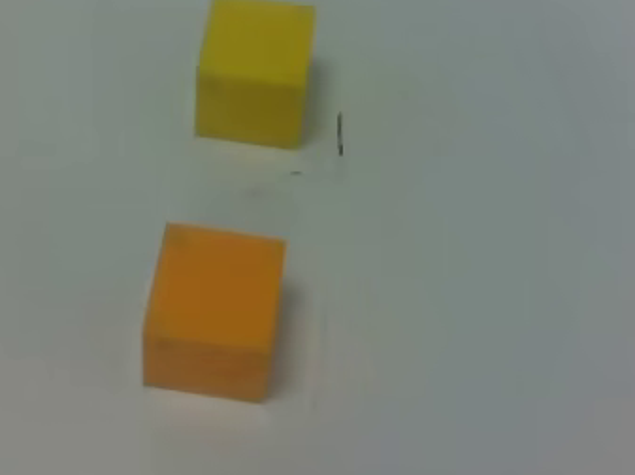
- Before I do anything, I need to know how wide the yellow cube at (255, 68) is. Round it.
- 0.04 m
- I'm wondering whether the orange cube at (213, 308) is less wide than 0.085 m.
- yes
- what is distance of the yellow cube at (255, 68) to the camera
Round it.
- 0.42 m
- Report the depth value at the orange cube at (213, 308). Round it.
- 0.36 m
